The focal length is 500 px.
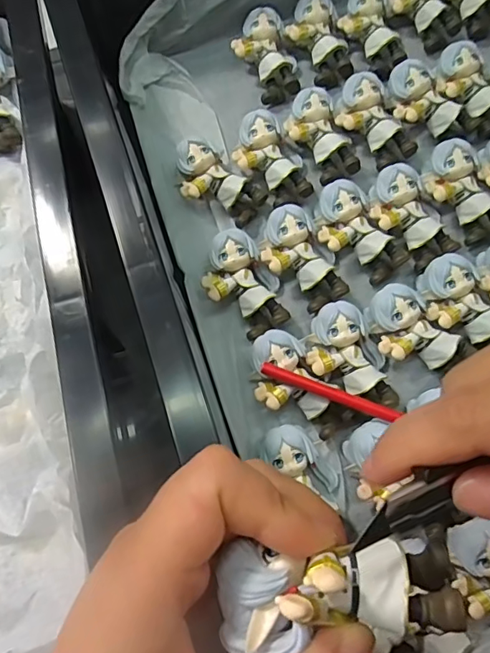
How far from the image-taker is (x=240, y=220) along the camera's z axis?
300 mm

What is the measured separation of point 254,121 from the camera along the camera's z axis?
0.300 metres

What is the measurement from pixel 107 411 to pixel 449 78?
0.954ft

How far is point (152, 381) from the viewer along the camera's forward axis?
195 mm

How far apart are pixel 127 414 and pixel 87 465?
0.023 meters

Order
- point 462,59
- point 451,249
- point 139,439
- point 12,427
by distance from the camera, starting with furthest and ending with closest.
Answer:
point 462,59
point 451,249
point 12,427
point 139,439

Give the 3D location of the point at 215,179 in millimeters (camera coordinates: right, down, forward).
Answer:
(-18, -87, 294)

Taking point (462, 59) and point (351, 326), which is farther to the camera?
point (462, 59)

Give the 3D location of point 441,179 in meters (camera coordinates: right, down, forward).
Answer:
(0.116, -0.087, 0.294)

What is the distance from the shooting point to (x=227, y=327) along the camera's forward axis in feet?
0.946

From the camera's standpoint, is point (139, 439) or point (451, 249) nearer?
point (139, 439)

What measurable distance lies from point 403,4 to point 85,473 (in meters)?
0.345

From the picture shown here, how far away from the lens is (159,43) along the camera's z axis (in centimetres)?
33.3

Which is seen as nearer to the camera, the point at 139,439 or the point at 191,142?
the point at 139,439

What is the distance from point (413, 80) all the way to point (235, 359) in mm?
204

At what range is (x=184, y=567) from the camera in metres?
0.116

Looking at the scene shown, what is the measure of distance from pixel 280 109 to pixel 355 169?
0.071 meters

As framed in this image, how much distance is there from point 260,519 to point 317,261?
0.179 m

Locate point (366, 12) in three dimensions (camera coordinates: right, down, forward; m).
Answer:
(0.080, -0.206, 0.325)

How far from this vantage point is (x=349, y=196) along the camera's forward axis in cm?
28.3

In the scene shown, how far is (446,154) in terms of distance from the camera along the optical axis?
0.289 meters

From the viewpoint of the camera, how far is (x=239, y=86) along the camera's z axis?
1.116 feet

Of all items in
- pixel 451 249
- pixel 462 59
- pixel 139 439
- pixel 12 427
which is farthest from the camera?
pixel 462 59
